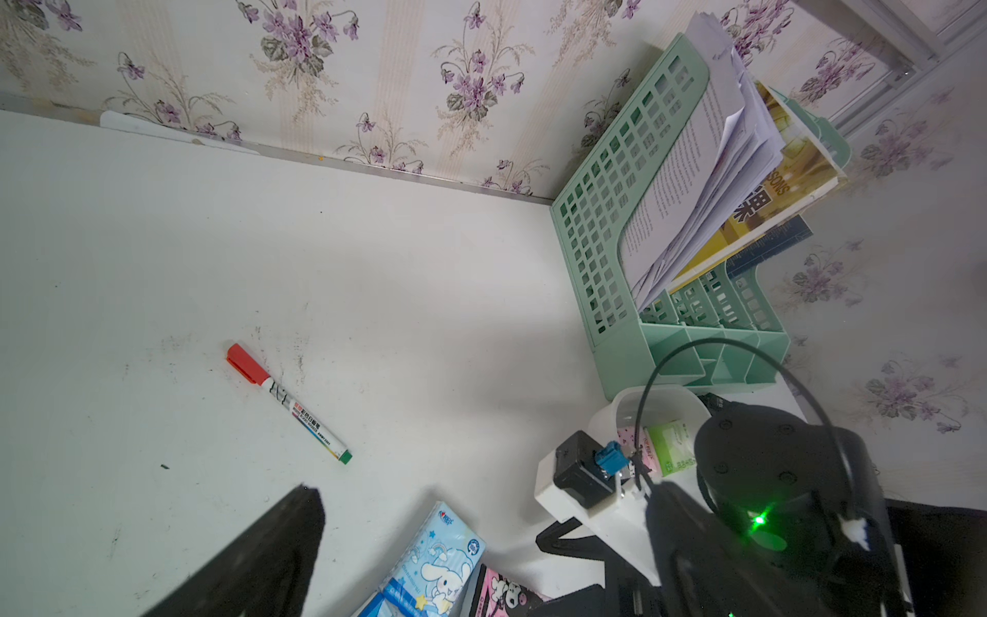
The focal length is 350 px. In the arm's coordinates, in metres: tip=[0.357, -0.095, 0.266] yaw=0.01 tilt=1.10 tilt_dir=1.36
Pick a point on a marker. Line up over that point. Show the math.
Marker: at (238, 356)
Where the gripper would land: (367, 532)
Error right in the image: about -0.135 m
Error up in the image: about 0.124 m
Image right, in the arm's axes = (cos(yaw), sin(yaw)) = (cos(0.01), sin(0.01)) = (1.000, 0.010)
Image up, in the arm's axes = (-sin(yaw), cos(yaw)) = (-0.010, 1.000)
Move = error right * image right + error up * image up = -0.135 * (1.000, 0.010) + 0.124 * (-0.010, 1.000) = (-0.136, 0.123) m
Goal = tip + move = (0.357, -0.095) + (-0.136, 0.123) = (0.221, 0.028) m
Distance to move = sqrt((-0.136)^2 + 0.123^2) = 0.183 m
Lined up to begin with (within 0.02 m)? 0.183 >= 0.02, so no
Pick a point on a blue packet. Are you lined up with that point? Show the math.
Blue packet: at (426, 581)
Where the gripper would land: (367, 532)
Error right in the image: about 0.048 m
Error up in the image: about -0.031 m
Image right, in the arm's axes = (cos(yaw), sin(yaw)) = (cos(0.01), sin(0.01)) = (1.000, 0.010)
Image up, in the arm's axes = (-sin(yaw), cos(yaw)) = (-0.010, 1.000)
Move = error right * image right + error up * image up = 0.048 * (1.000, 0.010) + (-0.031) * (-0.010, 1.000) = (0.048, -0.031) m
Goal = tip + move = (0.357, -0.095) + (0.048, -0.031) = (0.405, -0.126) m
Distance to move = sqrt(0.048^2 + (-0.031)^2) = 0.057 m
Lined up (within 0.02 m)? 0.057 >= 0.02, so no
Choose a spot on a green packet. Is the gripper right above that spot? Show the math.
Green packet: at (673, 464)
Where the gripper would land: (367, 532)
Error right in the image: about 0.330 m
Error up in the image: about 0.065 m
Image right, in the arm's axes = (cos(yaw), sin(yaw)) = (cos(0.01), sin(0.01)) = (1.000, 0.010)
Image up, in the arm's axes = (-sin(yaw), cos(yaw)) = (-0.010, 1.000)
Move = error right * image right + error up * image up = 0.330 * (1.000, 0.010) + 0.065 * (-0.010, 1.000) = (0.329, 0.068) m
Goal = tip + move = (0.357, -0.095) + (0.329, 0.068) = (0.686, -0.027) m
Distance to move = sqrt(0.329^2 + 0.068^2) = 0.336 m
Lined up (within 0.02 m)? 0.336 >= 0.02, so no
